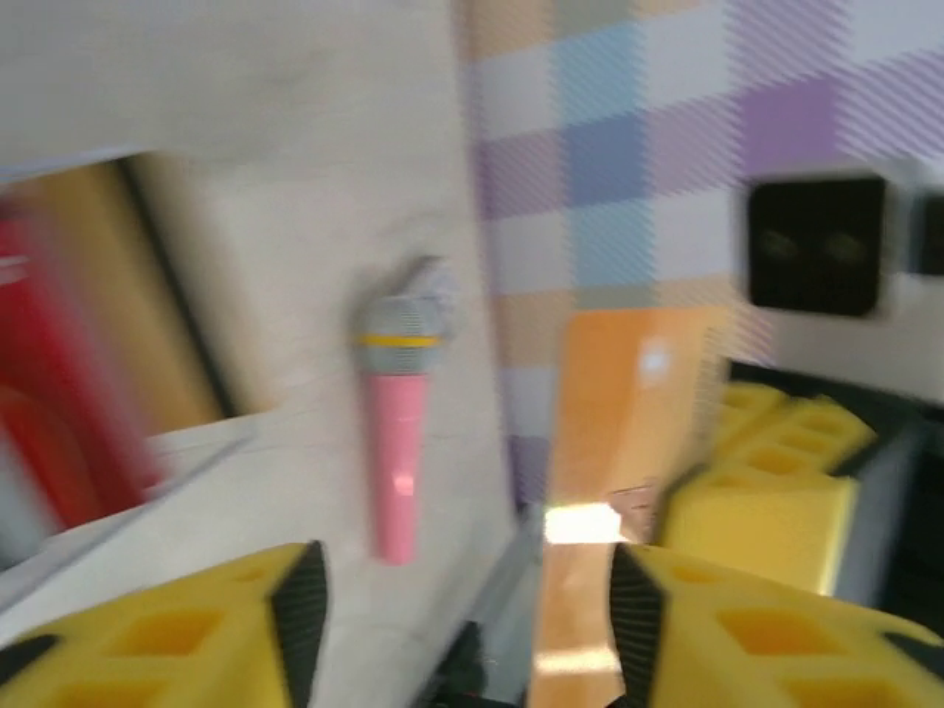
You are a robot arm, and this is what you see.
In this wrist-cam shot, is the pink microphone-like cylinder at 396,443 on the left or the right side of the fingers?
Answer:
left
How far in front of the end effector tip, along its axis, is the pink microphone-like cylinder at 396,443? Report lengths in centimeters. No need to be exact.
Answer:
25
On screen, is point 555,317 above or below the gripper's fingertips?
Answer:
above
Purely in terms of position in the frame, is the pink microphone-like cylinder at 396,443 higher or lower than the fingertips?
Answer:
higher
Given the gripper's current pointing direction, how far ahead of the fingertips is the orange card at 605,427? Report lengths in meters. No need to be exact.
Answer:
0.02
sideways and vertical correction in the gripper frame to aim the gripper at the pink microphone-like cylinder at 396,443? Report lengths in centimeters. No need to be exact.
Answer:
left by 4; down by 15
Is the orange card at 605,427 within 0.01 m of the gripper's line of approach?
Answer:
no
